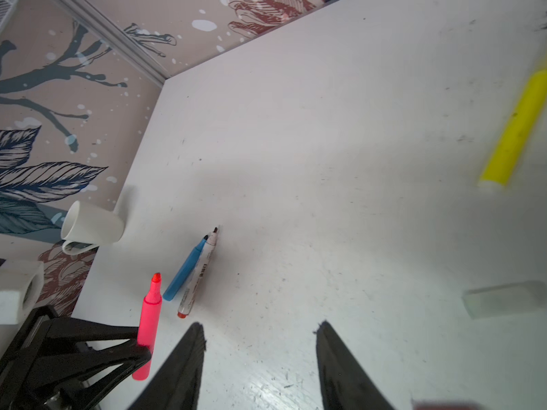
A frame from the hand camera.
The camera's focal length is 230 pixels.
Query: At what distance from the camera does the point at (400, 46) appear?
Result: Around 28.5 centimeters
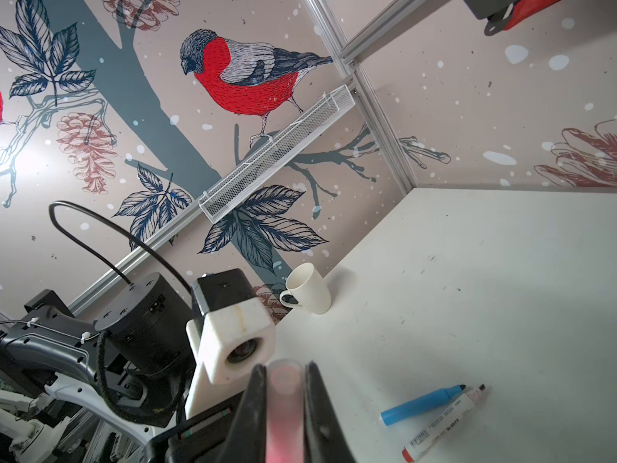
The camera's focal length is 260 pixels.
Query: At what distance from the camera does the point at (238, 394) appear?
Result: Around 17.1 centimeters
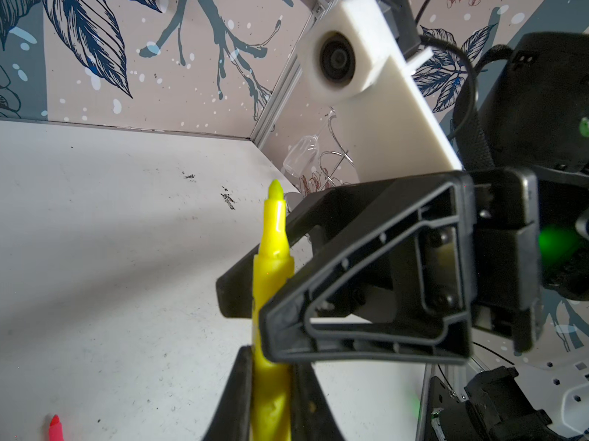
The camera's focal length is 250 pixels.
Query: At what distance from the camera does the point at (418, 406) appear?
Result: Around 44.2 centimeters
